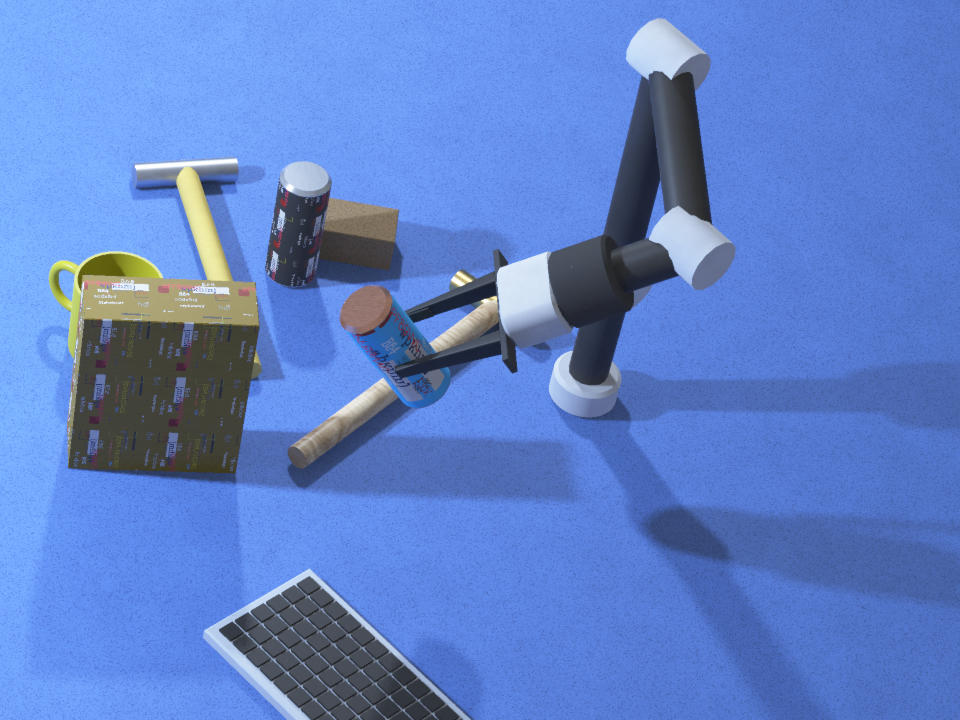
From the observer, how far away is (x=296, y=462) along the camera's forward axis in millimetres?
2973

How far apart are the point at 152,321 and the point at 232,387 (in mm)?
116

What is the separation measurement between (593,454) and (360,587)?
1.022ft

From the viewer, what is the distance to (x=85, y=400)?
2862mm

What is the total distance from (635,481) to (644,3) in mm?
784

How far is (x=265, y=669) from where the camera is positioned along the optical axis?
9.081 ft

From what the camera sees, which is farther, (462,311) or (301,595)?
(462,311)

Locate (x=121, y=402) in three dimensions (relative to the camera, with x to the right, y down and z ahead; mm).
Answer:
(-337, 40, 2869)

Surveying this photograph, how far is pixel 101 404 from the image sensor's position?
286.8 centimetres

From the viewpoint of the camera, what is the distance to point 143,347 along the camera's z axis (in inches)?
111.08

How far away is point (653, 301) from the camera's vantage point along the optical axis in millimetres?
3235

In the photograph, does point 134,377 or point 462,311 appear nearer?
point 134,377

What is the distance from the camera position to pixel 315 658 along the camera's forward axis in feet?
9.14

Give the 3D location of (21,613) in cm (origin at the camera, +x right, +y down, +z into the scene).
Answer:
(-41.8, 23.1, 278.9)

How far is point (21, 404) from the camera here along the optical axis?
297.5cm

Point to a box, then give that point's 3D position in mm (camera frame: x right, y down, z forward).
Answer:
(161, 374), at (-297, 14, 2849)

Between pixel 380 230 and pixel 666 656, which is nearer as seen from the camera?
pixel 666 656

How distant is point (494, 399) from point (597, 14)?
66.9 centimetres
